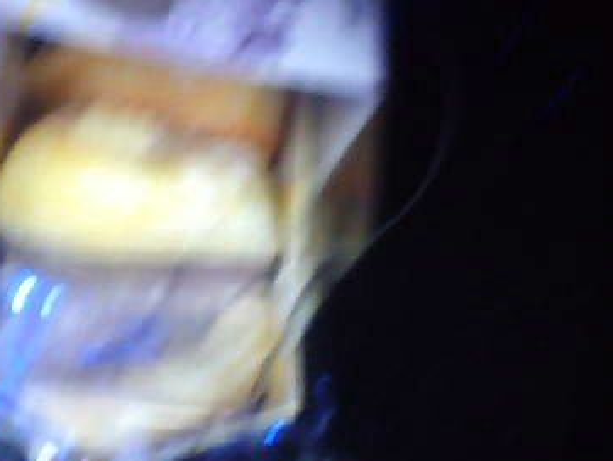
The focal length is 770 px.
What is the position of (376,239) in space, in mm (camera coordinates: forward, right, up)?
(199, 18, -2)

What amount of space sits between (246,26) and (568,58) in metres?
0.168

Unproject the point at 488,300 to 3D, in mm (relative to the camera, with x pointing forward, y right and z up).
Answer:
(200, 46, -18)

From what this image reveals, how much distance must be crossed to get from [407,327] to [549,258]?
51mm

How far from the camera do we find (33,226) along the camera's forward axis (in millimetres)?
118

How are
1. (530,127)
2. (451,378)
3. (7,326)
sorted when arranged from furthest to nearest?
1. (530,127)
2. (451,378)
3. (7,326)

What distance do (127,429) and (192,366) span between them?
15 millimetres

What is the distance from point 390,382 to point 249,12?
93mm

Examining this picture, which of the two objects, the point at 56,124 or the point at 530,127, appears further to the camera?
the point at 530,127

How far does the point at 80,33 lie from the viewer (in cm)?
11.5

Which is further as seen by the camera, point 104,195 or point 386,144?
point 386,144

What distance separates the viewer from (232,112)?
12.7 cm

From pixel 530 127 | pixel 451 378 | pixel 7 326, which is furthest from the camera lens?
pixel 530 127

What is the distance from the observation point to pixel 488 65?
0.249 meters

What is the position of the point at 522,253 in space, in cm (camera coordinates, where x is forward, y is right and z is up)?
(21.3, 5.7, -0.6)

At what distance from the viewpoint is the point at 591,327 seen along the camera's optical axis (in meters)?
0.206

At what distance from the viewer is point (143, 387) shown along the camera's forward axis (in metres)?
0.119

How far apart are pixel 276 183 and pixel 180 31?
0.031 meters

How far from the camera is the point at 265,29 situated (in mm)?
121

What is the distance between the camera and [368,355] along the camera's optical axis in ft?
0.590

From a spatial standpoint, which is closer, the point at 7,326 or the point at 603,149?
the point at 7,326

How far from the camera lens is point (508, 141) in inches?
9.22

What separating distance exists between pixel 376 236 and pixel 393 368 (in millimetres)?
36
